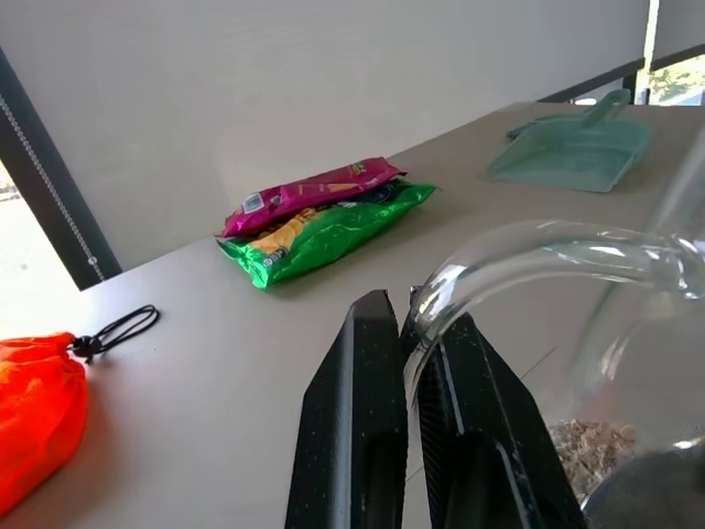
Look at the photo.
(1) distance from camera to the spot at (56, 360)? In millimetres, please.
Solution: 267 mm
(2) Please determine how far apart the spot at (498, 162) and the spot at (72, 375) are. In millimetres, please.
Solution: 467 mm
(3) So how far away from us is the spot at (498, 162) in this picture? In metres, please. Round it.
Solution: 0.51 m
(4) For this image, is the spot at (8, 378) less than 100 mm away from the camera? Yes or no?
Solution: no
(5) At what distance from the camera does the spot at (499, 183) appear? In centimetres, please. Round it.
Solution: 49 cm
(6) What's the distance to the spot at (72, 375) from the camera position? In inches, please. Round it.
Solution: 11 in
